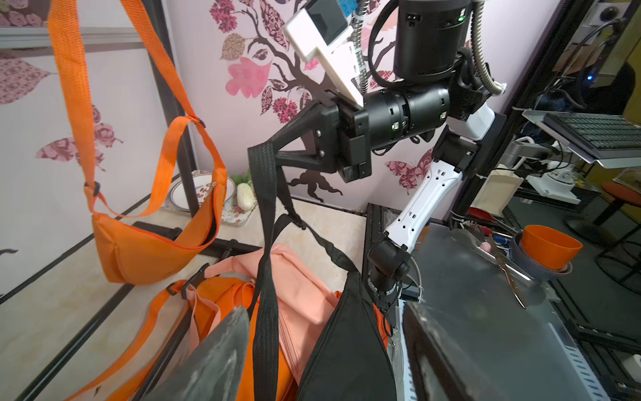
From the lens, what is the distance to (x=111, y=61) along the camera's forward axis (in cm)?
60.7

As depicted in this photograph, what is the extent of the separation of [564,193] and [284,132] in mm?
1373

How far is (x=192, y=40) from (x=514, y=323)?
1.154 meters

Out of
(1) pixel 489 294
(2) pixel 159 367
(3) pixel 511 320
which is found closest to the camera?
(2) pixel 159 367

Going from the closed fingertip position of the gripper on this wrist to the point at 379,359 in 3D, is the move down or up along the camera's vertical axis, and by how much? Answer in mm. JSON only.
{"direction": "down", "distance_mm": 225}

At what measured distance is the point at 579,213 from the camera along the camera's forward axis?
3.252 feet

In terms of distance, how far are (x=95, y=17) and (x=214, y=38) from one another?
0.872ft

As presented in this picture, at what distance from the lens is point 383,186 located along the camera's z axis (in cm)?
82.5

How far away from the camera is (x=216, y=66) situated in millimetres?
721

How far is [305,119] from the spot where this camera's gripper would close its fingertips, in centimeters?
17.2

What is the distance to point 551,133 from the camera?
0.503 meters

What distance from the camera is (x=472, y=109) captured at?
0.255 m

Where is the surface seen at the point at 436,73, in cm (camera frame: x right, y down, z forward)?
(11.0, -10.7, 21.6)

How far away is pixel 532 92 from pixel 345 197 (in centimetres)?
59.6

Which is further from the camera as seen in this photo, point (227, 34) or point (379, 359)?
point (227, 34)

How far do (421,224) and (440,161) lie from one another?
5.10 inches

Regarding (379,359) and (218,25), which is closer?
(379,359)

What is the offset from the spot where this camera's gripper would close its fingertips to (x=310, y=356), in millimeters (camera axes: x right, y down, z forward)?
(-21, 213, 290)

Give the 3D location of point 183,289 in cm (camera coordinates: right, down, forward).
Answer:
(-26.2, 17.1, 42.1)

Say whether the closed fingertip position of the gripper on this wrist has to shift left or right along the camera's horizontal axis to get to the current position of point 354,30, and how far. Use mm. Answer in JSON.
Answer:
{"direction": "right", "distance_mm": 27}

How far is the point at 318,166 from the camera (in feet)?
0.783

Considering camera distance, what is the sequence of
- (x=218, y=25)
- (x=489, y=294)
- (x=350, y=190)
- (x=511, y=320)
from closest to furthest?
1. (x=511, y=320)
2. (x=489, y=294)
3. (x=218, y=25)
4. (x=350, y=190)

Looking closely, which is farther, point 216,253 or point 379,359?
point 216,253

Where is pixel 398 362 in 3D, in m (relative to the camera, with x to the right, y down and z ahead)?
(0.152, 0.317, 0.447)

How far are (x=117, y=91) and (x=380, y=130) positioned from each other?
0.796 m

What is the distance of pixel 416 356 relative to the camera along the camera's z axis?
0.065 m

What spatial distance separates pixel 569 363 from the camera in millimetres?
491
